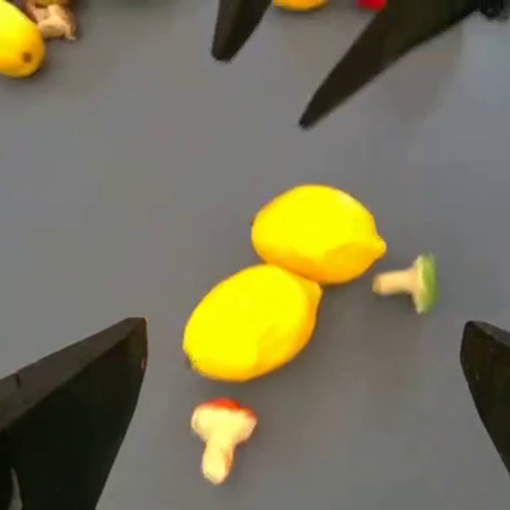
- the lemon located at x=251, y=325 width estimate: 0.054 metres
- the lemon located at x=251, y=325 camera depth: 0.210 metres
